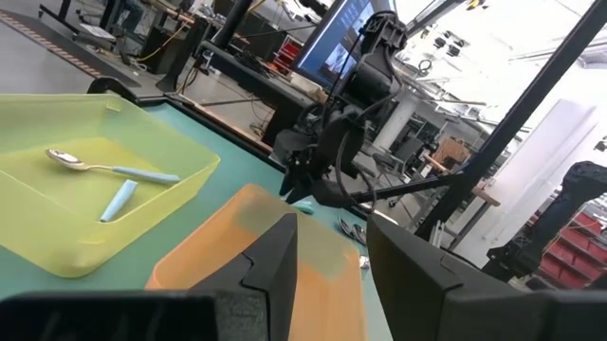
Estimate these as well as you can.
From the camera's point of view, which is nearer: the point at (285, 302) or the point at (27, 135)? point at (285, 302)
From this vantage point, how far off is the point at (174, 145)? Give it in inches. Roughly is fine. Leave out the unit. 18
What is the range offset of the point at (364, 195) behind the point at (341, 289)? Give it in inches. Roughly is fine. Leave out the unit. 17
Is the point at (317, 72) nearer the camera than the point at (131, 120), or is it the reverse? point at (131, 120)
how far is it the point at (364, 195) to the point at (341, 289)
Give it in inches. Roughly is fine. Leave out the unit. 18
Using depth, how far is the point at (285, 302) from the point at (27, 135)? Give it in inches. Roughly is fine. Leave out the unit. 18
